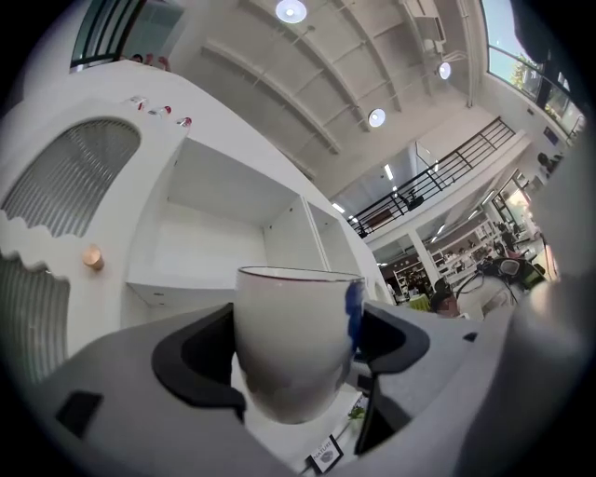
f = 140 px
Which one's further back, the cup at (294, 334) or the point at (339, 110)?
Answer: the point at (339, 110)
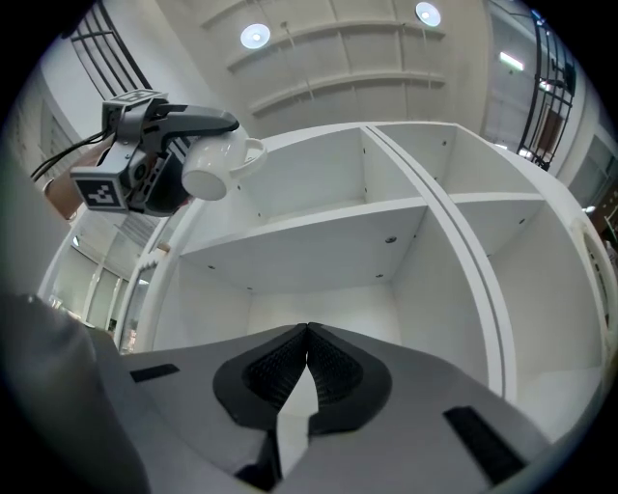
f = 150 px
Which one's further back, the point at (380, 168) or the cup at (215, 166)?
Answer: the point at (380, 168)
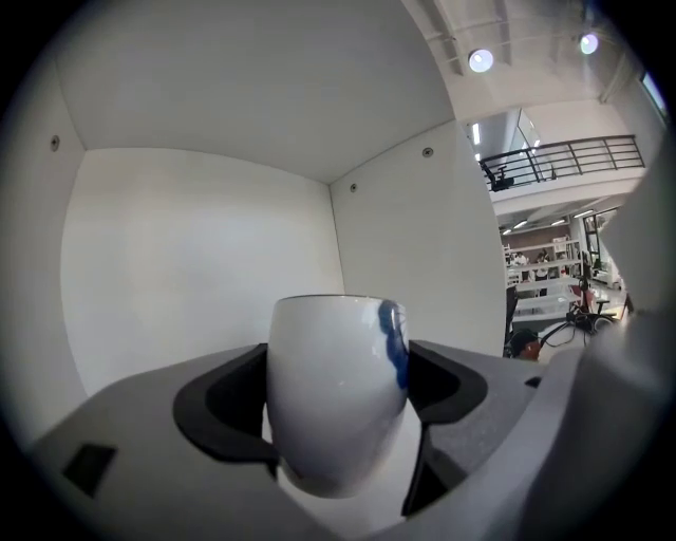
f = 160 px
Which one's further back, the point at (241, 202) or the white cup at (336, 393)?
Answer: the point at (241, 202)
